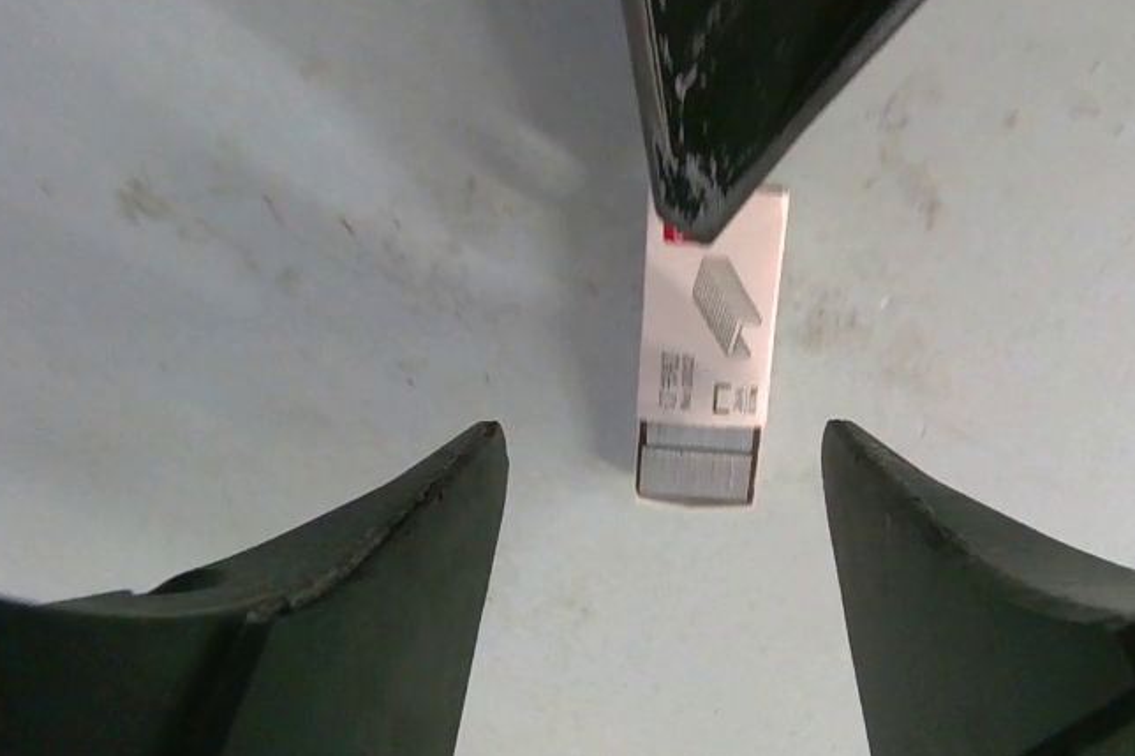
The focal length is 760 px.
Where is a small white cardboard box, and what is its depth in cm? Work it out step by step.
Position in the image: (718, 328)
Edges: (642, 340), (772, 347)
Span in pixels = √((772 − 642)² + (347 − 340)²) = 130 px
Real span ≈ 3.0 cm
Depth = focal length × real span / span in pixels = 760 × 3.0 / 130 = 17.5 cm
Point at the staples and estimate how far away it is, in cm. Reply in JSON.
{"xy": [695, 462], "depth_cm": 18.1}
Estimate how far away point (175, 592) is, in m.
0.069
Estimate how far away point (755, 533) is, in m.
0.198
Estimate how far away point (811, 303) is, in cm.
18.6
